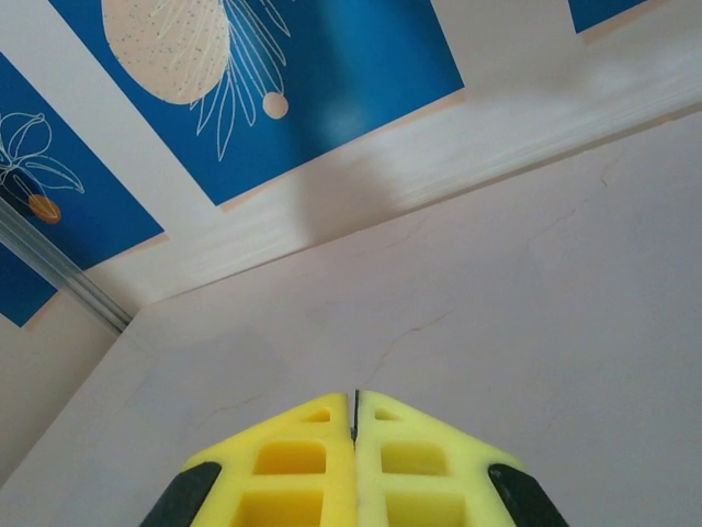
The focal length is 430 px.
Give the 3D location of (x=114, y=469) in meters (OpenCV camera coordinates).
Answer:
(-0.286, 0.251, 0.520)

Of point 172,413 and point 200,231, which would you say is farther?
point 200,231

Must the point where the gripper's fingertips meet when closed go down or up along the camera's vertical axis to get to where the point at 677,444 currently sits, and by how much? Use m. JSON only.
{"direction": "down", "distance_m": 0.072}

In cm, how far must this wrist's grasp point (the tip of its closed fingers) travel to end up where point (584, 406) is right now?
26.4

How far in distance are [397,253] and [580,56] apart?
0.301m

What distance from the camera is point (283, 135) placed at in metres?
0.597

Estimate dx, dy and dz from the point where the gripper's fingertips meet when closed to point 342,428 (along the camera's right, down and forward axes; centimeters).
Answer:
(-0.2, -0.5, -2.0)

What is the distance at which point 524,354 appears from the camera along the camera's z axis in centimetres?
34.9

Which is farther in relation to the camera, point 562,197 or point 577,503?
point 562,197

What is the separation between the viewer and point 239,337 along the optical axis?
0.601 meters

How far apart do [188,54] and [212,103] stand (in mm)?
65

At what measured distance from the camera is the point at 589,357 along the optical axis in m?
0.318

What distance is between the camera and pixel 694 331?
11.54 inches

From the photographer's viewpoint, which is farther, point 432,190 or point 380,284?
point 432,190

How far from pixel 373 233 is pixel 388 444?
0.562m

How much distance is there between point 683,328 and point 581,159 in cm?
26.8

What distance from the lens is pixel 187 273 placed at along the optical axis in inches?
31.93

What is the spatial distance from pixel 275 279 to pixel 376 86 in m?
0.323

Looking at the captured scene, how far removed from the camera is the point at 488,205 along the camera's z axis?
20.85 inches

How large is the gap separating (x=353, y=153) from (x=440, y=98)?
135 millimetres

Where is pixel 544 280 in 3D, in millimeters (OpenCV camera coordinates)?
(180, 16, 396)

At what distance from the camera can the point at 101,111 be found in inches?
24.63

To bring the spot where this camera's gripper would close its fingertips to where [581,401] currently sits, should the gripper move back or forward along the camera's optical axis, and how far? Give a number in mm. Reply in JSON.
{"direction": "forward", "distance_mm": 203}

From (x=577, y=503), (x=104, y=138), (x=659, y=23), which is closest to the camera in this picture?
(x=577, y=503)

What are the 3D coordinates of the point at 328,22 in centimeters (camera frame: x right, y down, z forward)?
(-2.4, -28.0, 49.8)

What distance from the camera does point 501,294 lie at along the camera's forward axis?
0.410 meters

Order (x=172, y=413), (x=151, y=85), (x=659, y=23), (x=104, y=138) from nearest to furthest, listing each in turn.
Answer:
(x=659, y=23) → (x=172, y=413) → (x=151, y=85) → (x=104, y=138)
